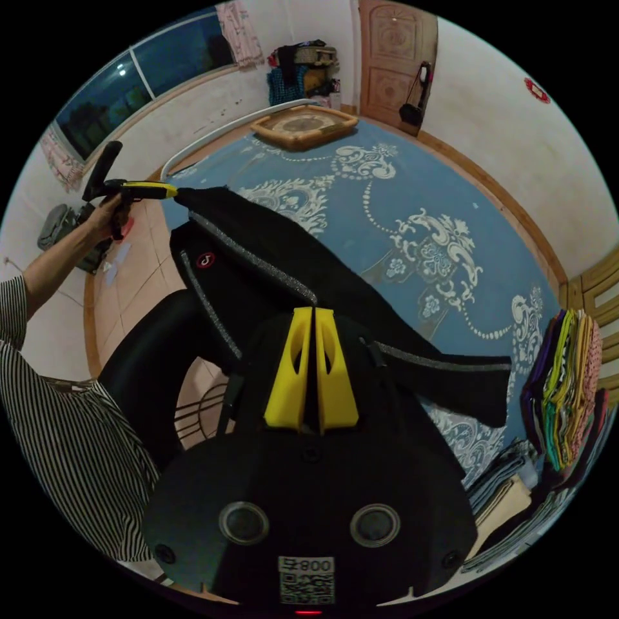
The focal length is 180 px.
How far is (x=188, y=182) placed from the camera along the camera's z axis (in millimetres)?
449

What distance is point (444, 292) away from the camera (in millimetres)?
296

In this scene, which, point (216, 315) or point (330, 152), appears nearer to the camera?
point (216, 315)

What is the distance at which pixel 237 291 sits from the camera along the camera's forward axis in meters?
0.316

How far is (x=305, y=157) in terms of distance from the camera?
0.422 meters

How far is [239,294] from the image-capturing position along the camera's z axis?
314 millimetres

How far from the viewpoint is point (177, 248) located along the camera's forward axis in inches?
13.34

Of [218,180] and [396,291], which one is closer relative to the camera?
[396,291]

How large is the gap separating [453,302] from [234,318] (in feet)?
1.382

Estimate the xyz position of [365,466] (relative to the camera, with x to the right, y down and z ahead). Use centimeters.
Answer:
(1.7, 4.5, 4.1)

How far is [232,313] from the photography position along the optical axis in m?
0.307

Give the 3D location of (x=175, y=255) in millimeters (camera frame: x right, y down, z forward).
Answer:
(-306, -137, 336)

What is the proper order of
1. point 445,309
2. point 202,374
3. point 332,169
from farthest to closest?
1. point 202,374
2. point 332,169
3. point 445,309

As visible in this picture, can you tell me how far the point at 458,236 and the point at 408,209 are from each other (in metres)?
0.139

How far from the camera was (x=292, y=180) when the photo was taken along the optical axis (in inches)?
15.72

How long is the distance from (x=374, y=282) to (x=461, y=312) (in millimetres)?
195

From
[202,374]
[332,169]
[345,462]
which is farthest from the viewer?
[202,374]

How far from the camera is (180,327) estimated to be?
328 millimetres

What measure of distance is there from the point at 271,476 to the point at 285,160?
64.5 centimetres

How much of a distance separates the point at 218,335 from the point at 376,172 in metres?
0.555

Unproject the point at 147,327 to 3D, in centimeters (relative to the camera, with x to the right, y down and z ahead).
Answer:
(-33.5, 2.5, 28.7)

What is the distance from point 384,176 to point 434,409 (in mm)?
554

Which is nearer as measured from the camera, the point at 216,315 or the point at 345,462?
the point at 345,462
